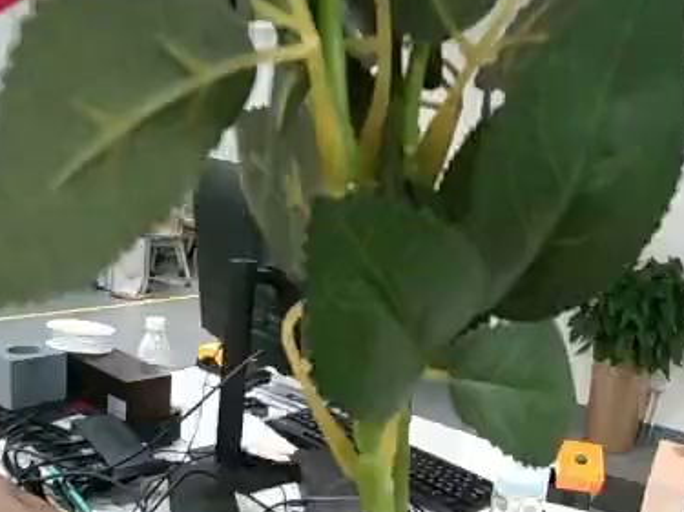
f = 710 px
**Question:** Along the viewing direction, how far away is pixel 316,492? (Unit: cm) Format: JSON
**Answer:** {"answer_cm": 101.9}

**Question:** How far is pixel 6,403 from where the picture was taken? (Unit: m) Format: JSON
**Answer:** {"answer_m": 1.169}

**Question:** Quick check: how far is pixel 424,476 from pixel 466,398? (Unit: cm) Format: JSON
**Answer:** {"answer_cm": 103.8}

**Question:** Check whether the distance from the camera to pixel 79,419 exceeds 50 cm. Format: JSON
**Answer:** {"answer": true}

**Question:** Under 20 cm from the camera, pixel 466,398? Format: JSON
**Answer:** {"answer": true}

